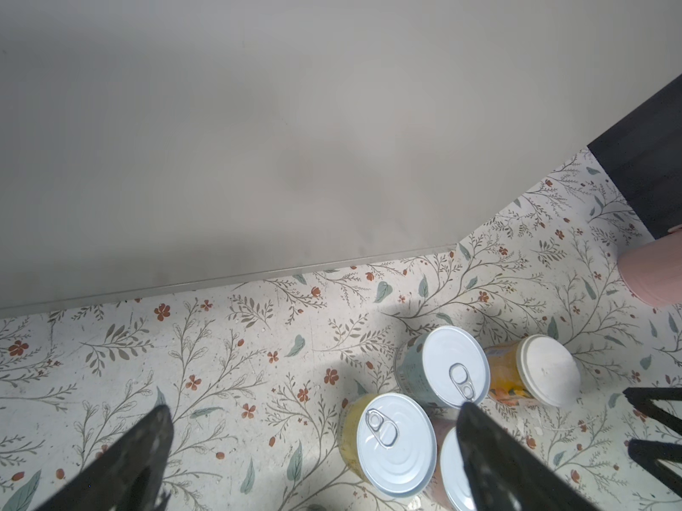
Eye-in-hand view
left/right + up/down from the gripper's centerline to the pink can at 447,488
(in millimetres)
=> right 116 millimeters, then down 189 millimeters
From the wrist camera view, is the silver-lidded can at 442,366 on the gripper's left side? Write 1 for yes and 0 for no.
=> 0
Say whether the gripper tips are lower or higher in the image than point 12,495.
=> higher
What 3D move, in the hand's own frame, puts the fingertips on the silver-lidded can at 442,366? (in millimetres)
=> right 132 millimeters, then down 136 millimeters, then forward 149 millimeters
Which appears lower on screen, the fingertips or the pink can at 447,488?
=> the pink can at 447,488
